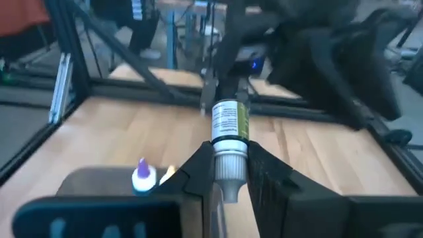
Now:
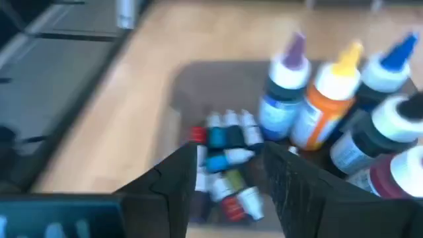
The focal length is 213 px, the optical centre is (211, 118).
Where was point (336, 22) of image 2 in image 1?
hidden
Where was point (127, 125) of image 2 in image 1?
hidden
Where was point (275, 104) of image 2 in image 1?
hidden
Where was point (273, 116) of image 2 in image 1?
hidden
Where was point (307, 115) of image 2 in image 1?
hidden
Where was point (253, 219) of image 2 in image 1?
out of view
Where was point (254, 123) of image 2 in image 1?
hidden
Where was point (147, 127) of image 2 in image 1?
hidden
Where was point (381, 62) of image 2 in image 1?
hidden
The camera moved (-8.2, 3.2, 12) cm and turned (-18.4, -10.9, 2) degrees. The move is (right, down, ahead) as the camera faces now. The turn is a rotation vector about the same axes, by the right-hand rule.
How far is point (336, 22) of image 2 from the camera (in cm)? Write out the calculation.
Same point in image 1: hidden, so can't triangulate
Depth ≈ 31.9 cm
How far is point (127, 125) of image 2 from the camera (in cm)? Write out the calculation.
Same point in image 1: hidden, so can't triangulate
Depth ≈ 24.6 cm
